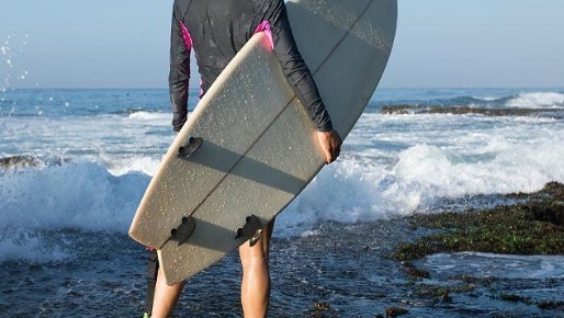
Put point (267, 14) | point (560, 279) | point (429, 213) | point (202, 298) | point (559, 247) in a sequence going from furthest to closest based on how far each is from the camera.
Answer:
point (429, 213)
point (559, 247)
point (560, 279)
point (202, 298)
point (267, 14)

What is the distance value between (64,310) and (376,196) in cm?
687

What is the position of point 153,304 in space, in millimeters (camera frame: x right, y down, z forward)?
(-704, 793, 3915)

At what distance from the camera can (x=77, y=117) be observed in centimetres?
3736

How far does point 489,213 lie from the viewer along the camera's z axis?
10374 mm

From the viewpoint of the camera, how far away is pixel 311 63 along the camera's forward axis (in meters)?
4.14

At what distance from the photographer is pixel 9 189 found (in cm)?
872

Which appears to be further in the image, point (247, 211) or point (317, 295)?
point (317, 295)

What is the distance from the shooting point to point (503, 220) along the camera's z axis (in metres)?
9.69

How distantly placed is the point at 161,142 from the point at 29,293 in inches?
663

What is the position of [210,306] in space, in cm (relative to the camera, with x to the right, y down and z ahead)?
(-52, 107, 524)

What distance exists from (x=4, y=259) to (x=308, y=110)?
4.24 metres

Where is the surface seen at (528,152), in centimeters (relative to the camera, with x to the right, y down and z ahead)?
(543, -15, 1680)

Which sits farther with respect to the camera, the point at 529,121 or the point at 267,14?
the point at 529,121

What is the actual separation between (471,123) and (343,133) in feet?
102

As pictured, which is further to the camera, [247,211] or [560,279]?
[560,279]

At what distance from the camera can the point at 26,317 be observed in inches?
193

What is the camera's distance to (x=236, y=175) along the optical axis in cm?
385

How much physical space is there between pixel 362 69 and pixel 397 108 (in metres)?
41.6

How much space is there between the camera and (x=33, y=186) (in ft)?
29.1

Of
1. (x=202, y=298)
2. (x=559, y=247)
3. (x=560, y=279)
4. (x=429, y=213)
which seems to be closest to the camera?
(x=202, y=298)

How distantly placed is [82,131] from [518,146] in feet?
53.9

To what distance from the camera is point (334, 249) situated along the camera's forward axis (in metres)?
7.86
